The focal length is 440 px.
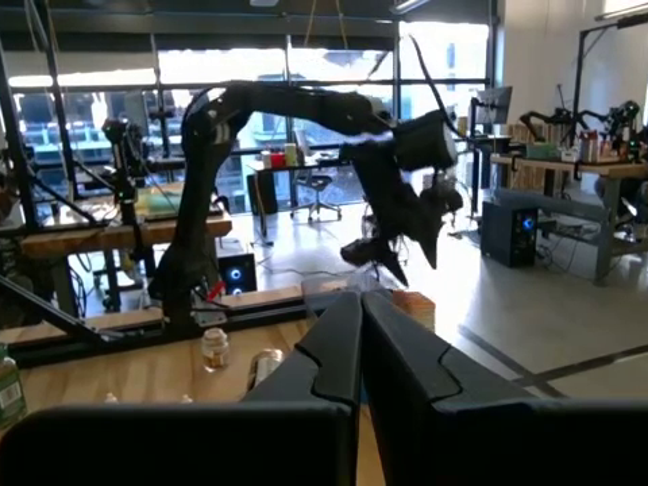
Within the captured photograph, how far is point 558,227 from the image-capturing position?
343.0cm

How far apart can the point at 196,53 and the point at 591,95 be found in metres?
3.358

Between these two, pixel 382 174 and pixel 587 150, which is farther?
pixel 587 150

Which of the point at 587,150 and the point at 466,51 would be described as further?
the point at 466,51

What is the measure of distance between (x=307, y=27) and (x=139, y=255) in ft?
10.364

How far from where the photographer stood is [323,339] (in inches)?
3.08

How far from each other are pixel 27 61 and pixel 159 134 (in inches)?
44.81

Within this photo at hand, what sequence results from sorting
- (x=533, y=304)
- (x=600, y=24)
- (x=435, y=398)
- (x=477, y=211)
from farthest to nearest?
(x=477, y=211), (x=600, y=24), (x=533, y=304), (x=435, y=398)

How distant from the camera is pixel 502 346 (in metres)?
2.348

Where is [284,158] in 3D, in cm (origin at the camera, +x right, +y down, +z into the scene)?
(-37.3, -79.3, 414.2)

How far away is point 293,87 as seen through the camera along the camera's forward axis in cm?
60.7

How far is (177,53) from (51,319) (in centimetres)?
359.8

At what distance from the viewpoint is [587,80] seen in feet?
11.684

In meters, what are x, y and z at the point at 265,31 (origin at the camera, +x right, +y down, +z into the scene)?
(-0.526, -1.897, 3.934)

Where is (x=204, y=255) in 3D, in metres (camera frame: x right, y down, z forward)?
(-0.217, 0.023, 0.800)

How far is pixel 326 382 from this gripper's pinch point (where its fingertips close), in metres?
0.047

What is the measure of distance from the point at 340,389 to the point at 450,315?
2.827 meters

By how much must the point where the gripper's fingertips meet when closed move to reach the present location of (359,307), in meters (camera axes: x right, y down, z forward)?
(-0.003, -0.004, -0.013)

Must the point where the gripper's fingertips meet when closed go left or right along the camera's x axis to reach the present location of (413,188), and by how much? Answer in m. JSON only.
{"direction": "right", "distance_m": 0.114}

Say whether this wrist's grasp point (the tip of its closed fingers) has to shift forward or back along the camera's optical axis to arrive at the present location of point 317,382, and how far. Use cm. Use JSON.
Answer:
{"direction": "back", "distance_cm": 4.6}

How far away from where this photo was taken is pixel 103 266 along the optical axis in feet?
8.483

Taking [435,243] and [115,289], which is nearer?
[435,243]

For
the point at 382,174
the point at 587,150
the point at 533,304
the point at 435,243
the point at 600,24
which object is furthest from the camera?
the point at 600,24

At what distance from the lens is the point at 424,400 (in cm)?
6.4

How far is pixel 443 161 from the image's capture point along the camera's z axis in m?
0.553

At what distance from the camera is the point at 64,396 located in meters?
0.649

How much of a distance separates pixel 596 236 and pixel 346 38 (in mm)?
2783
